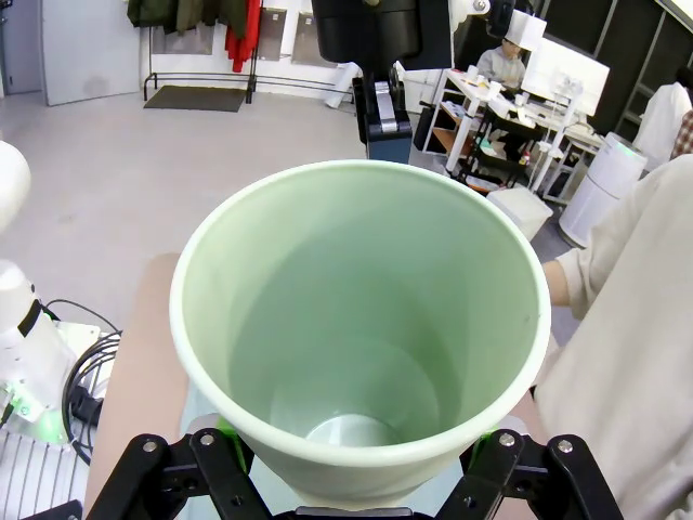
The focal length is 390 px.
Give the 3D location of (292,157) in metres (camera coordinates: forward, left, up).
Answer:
(2.660, 0.415, 0.785)

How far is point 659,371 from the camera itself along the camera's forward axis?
12.40 inches

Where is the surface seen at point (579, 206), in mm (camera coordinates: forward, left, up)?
(2479, -1640, 455)

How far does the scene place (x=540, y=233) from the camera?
2.62 meters

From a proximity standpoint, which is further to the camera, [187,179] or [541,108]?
[541,108]

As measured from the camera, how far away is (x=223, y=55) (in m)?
3.16

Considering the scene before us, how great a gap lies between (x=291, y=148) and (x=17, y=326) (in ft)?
8.40

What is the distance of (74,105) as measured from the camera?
283.6 cm

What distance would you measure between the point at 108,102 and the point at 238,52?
1314mm

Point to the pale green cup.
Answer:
(363, 325)

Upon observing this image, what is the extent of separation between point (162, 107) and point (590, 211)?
352.1cm

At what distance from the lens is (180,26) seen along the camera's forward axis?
8.798 ft

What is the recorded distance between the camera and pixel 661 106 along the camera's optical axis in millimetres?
2300

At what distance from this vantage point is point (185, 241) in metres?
1.87

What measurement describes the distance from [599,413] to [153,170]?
2580 mm

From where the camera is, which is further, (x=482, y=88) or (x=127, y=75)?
(x=127, y=75)

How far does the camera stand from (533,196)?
2373 mm

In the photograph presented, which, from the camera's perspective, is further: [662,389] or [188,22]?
[188,22]
